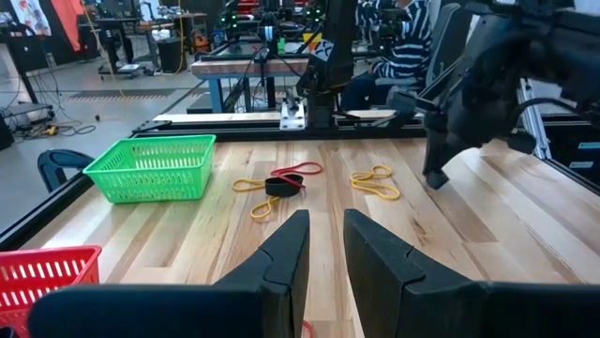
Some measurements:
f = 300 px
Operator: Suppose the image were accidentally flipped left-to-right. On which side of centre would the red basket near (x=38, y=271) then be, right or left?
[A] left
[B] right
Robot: B
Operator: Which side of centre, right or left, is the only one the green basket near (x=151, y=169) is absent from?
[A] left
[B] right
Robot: B
